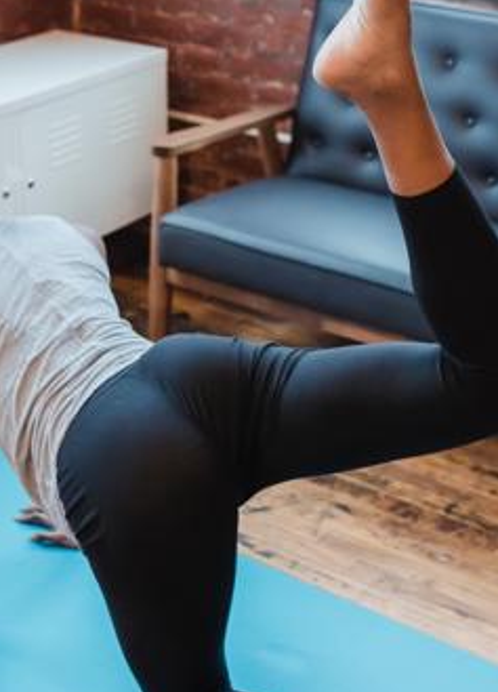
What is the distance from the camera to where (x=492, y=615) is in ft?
9.14

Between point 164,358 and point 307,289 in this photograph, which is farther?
point 307,289

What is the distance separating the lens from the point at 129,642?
2153mm

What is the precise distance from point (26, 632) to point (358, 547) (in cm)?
71

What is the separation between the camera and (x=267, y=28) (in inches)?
163

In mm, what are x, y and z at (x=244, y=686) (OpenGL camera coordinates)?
(-7, -598, -2568)

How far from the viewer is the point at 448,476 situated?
3.27m

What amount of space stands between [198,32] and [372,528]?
6.10ft

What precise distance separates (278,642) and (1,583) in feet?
1.87

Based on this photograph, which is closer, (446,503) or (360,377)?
(360,377)

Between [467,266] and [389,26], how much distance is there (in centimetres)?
30

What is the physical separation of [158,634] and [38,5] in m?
2.78

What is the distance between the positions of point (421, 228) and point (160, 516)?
62 cm

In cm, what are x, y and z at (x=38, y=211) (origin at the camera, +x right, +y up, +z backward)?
(-57, 36, -387)

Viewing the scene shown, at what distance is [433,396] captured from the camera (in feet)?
6.01

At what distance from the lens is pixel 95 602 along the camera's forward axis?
2802 mm

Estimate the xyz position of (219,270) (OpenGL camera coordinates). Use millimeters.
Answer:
(-73, 188, -3535)

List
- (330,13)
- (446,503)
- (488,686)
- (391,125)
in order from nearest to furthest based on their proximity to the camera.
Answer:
(391,125), (488,686), (446,503), (330,13)

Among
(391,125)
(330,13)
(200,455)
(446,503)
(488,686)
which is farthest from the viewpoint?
(330,13)

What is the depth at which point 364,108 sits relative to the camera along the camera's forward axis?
5.50 feet

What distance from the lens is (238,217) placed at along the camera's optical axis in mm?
3566

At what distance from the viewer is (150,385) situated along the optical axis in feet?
7.05
